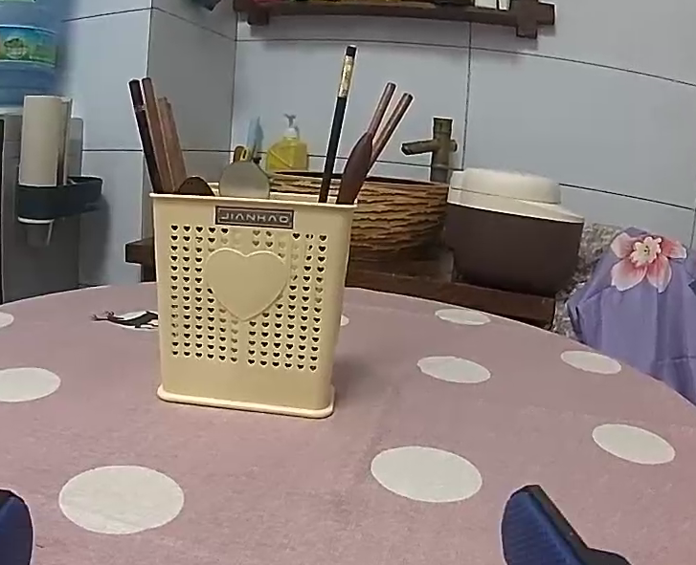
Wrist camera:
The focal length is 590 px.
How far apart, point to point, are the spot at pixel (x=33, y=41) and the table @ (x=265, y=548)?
1.091 m
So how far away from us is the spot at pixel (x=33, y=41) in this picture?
0.970 m
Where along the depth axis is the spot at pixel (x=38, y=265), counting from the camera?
1.062 m
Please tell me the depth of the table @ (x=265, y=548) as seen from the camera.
0.269 m
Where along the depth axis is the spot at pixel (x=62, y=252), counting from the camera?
1.134 m
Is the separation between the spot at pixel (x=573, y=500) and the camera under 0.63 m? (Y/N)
Y
